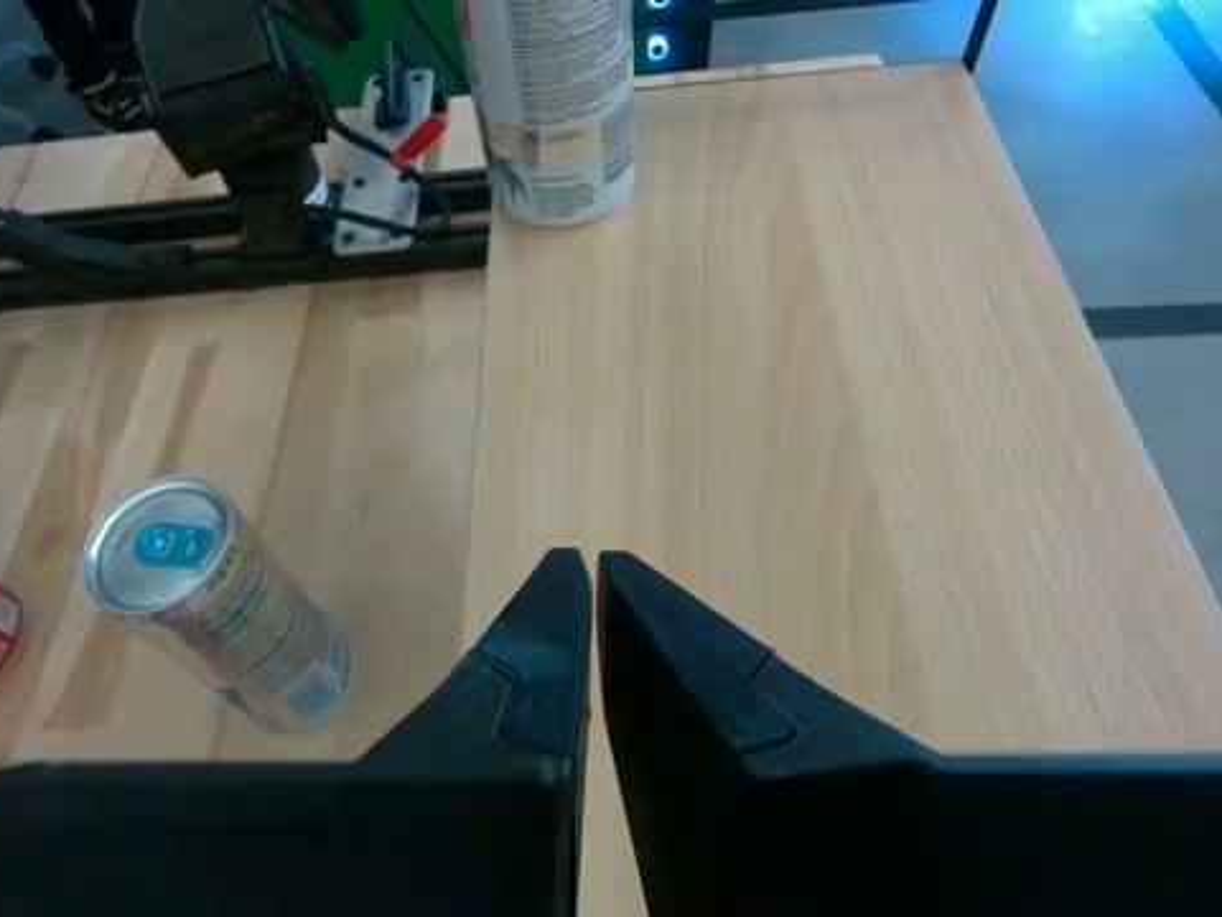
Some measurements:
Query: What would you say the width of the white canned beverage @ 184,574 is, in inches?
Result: About 1.9 in
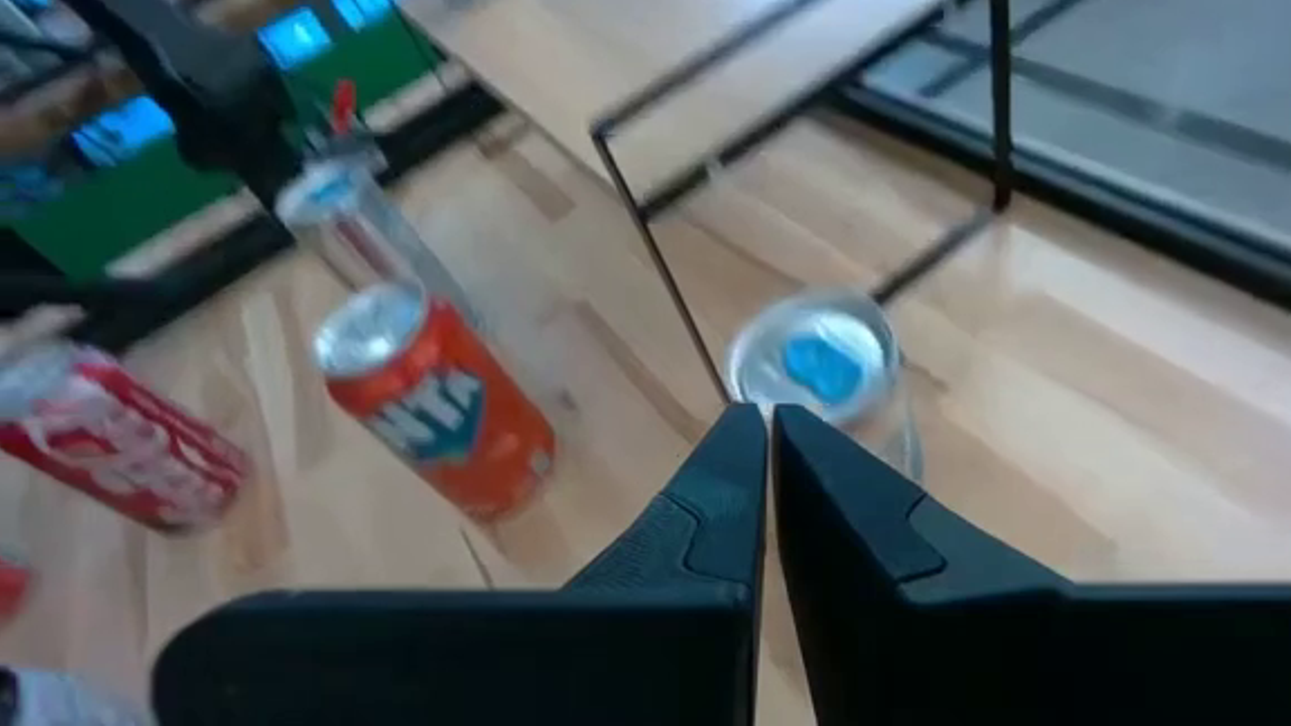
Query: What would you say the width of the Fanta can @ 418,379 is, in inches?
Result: About 2.4 in
